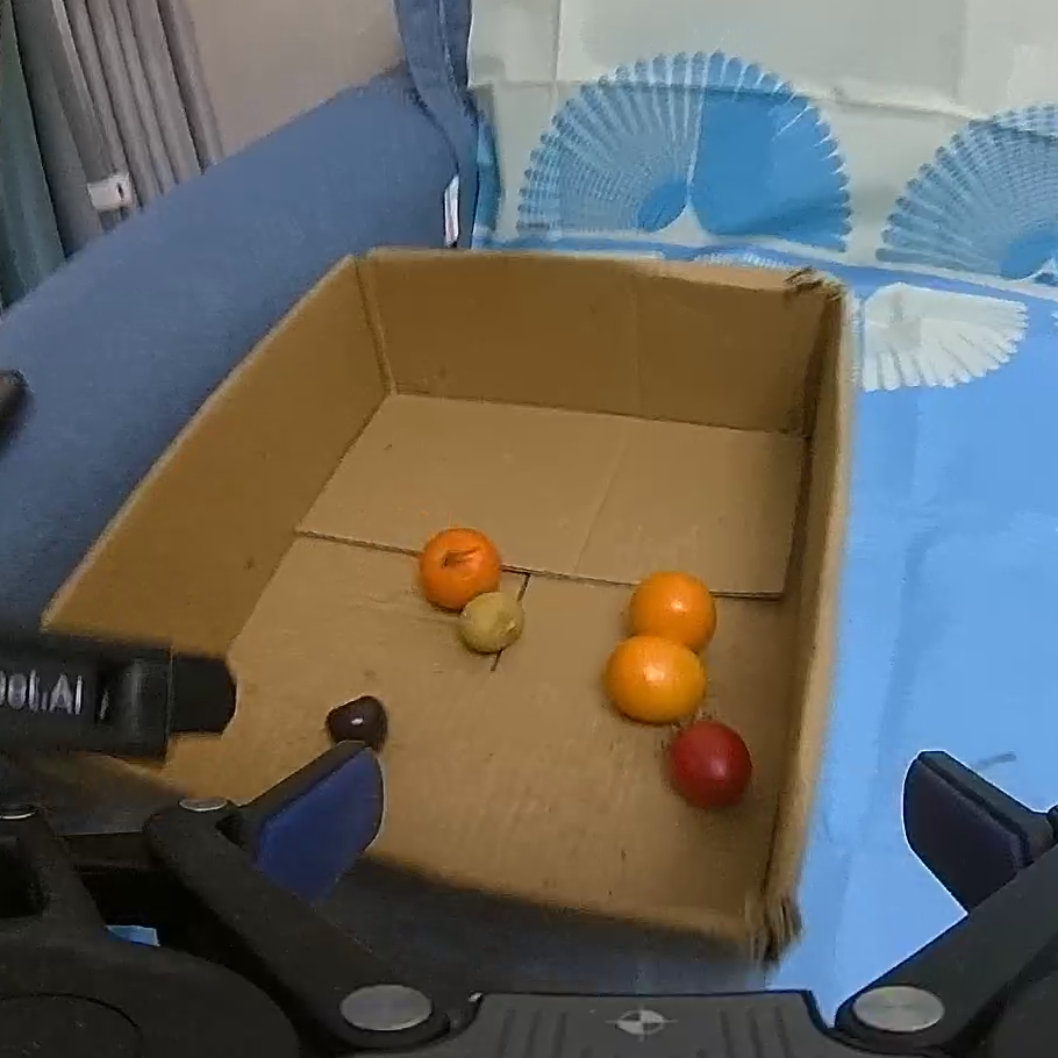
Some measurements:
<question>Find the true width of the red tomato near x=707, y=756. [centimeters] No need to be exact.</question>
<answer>3 cm</answer>
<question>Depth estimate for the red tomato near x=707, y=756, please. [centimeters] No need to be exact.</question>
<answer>32 cm</answer>
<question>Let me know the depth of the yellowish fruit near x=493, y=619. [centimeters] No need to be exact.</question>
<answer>39 cm</answer>
